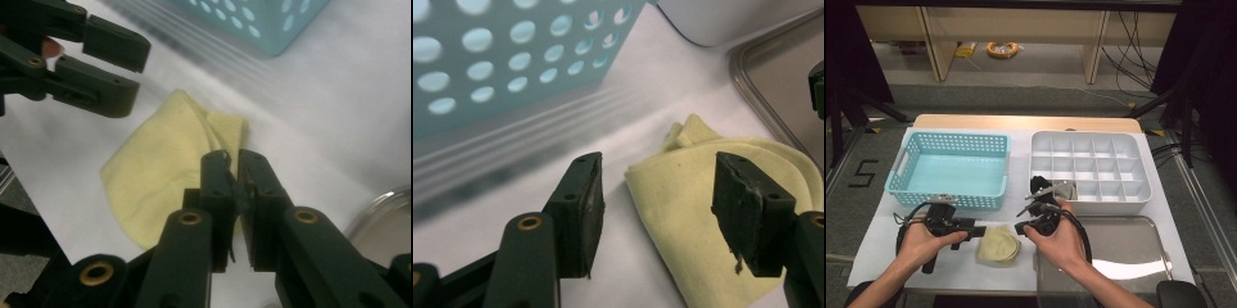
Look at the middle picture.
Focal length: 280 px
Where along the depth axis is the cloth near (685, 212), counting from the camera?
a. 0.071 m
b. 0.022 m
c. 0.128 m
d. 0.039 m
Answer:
c.
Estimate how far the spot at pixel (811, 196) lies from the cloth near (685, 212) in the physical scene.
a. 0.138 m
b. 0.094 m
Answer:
b.
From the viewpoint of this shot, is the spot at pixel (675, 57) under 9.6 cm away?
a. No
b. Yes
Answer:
a.
